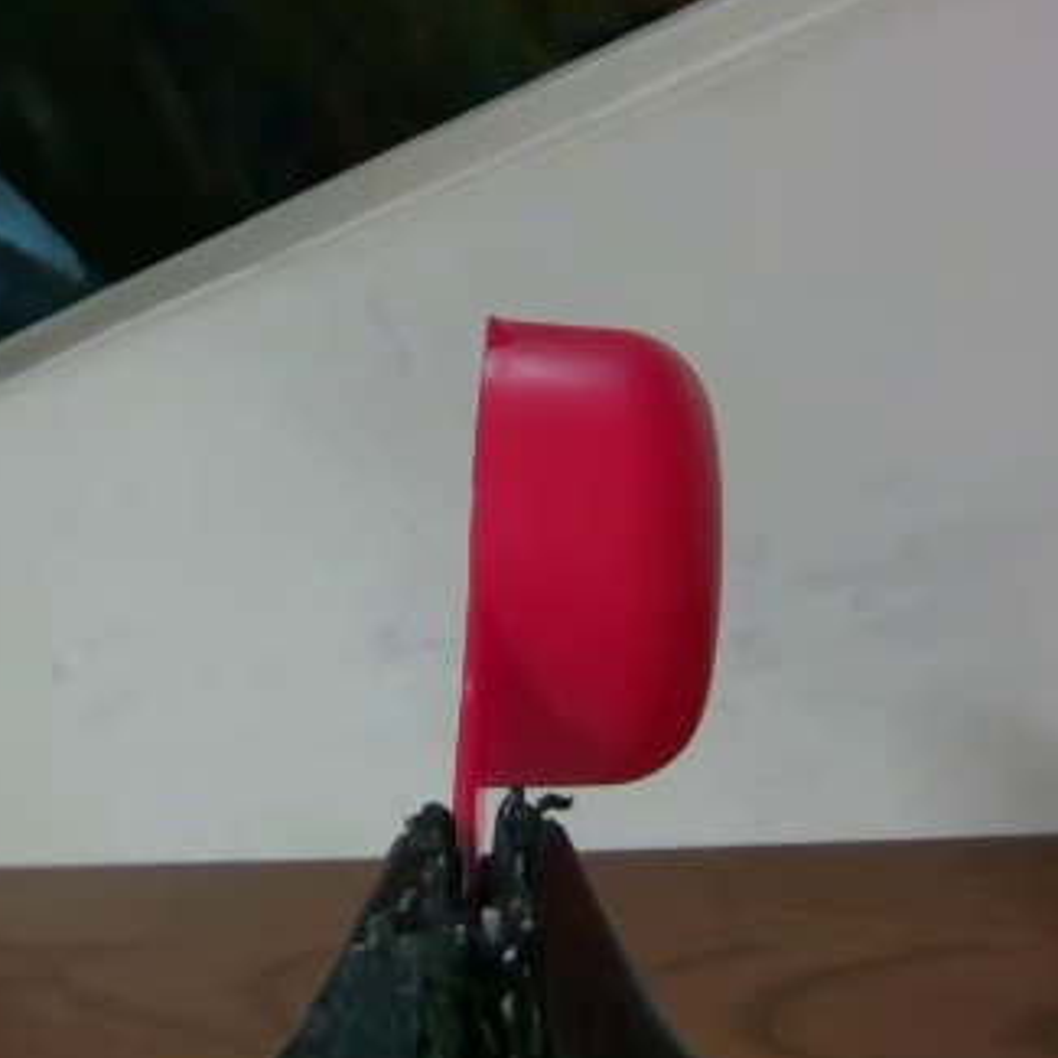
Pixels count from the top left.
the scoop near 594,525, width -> Edge to edge, the scoop near 594,525 spans 23 millimeters.
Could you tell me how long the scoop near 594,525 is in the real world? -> A ruler laid along the scoop near 594,525 would read about 44 millimeters.
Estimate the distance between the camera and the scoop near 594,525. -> The depth of the scoop near 594,525 is 94 millimeters.
